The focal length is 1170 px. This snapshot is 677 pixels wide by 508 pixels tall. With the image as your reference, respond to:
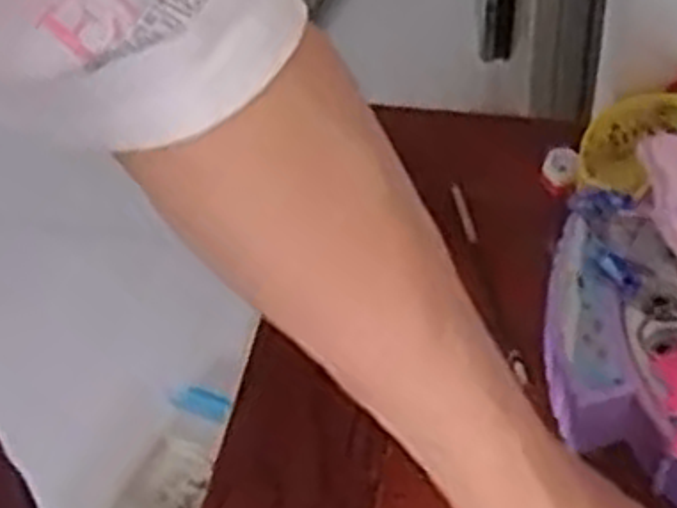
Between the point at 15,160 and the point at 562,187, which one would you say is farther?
the point at 15,160

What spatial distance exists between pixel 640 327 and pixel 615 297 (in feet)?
0.058

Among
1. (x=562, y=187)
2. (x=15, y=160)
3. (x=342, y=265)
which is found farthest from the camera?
(x=15, y=160)

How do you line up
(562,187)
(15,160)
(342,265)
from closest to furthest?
(342,265) < (562,187) < (15,160)

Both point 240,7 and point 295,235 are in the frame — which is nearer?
point 240,7

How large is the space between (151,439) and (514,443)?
1.015 m

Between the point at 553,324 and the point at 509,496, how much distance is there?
0.520ft

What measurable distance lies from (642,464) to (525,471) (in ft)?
0.533

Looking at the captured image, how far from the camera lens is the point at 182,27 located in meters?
0.305

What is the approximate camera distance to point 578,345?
20.41 inches

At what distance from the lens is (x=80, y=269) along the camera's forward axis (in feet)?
4.556

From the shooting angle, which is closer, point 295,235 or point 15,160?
point 295,235

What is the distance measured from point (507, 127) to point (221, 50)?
1.177 feet

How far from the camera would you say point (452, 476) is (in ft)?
1.282

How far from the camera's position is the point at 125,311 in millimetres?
1386

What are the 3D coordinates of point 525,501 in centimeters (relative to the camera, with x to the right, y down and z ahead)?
(6.1, 8.1, 38.2)

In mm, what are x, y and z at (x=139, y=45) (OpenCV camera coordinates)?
(-51, -54, 304)

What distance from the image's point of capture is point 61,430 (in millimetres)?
1335

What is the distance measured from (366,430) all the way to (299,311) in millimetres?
166

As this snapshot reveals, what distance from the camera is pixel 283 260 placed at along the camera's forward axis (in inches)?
14.01

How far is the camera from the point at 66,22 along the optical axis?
11.76 inches

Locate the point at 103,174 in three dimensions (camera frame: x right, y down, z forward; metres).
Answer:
(-0.274, -0.094, 1.409)

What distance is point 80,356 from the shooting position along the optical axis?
4.483 ft
